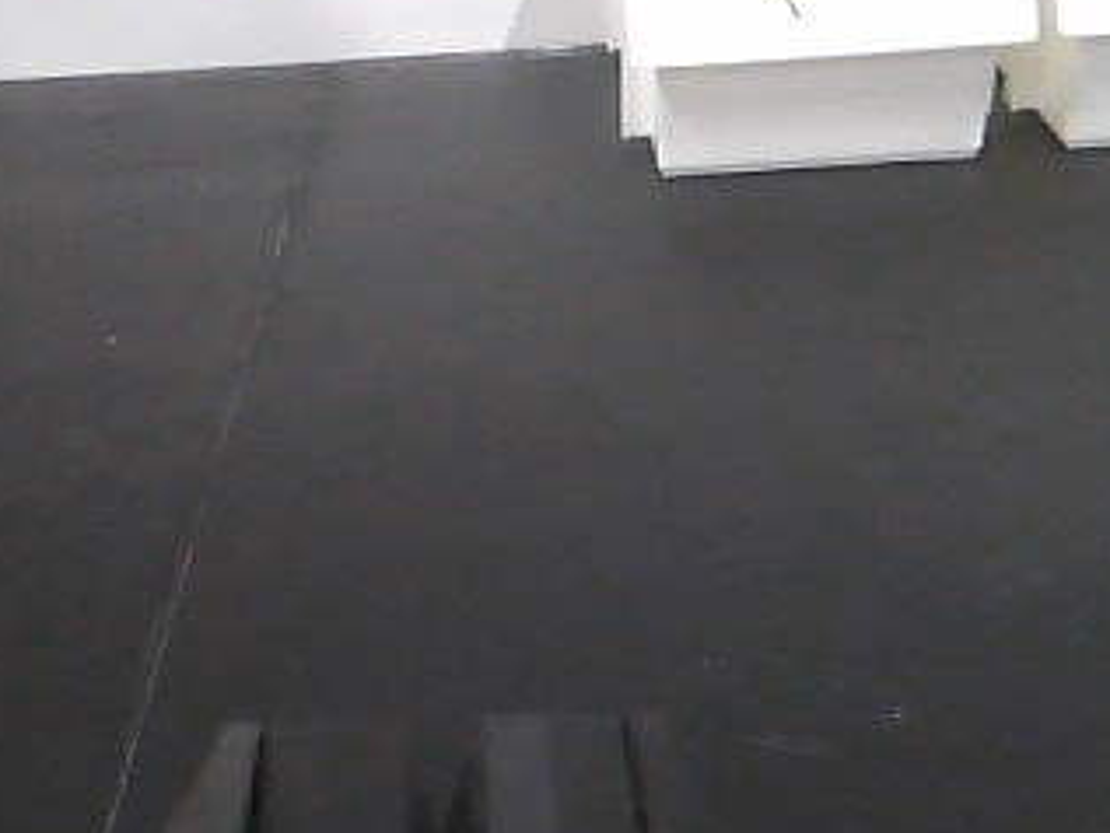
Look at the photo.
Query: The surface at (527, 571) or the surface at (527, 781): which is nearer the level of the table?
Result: the surface at (527, 571)
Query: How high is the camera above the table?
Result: 24.6 cm
